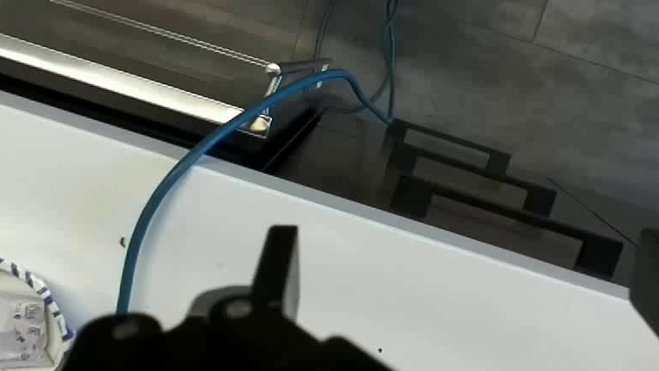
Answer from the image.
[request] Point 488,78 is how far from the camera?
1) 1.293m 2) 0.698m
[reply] 1
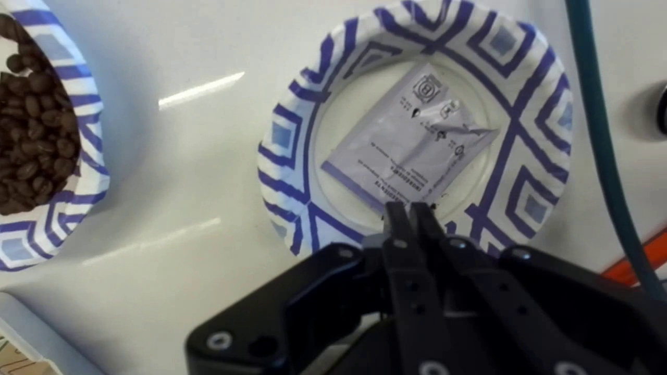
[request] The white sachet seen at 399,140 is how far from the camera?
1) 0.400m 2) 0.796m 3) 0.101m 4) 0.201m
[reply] 4
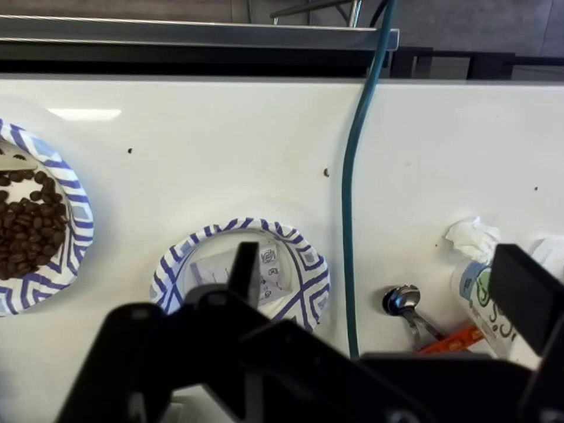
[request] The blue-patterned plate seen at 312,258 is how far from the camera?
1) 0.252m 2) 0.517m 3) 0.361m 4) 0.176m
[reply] 3
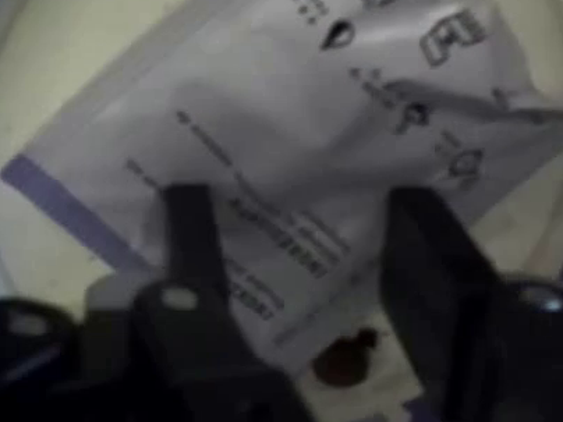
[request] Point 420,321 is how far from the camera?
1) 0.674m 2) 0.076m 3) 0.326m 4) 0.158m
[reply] 4
